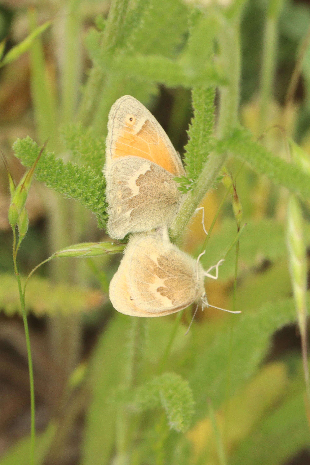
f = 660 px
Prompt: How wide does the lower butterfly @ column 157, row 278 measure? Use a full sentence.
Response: Measured across, the lower butterfly @ column 157, row 278 comes to 14 mm.

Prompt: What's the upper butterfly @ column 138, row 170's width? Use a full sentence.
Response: Side to side, the width of the upper butterfly @ column 138, row 170 is about 11 mm.

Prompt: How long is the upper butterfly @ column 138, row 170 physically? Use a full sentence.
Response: End to end, the upper butterfly @ column 138, row 170 spans about 20 mm.

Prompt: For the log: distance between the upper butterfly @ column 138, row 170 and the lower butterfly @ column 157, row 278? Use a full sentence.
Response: The distance separating the upper butterfly @ column 138, row 170 and the lower butterfly @ column 157, row 278 is roughly 17 mm.

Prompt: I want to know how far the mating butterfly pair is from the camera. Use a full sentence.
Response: Relative to the camera, the mating butterfly pair sits at a depth of 95 mm.

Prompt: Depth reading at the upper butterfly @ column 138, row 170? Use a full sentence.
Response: The distance between the lens and the upper butterfly @ column 138, row 170 is 97 mm.

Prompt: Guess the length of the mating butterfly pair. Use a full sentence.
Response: Physically, the mating butterfly pair is about 32 mm in length.

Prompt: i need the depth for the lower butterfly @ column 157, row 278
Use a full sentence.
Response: From the lens, the lower butterfly @ column 157, row 278 is about 89 mm away.

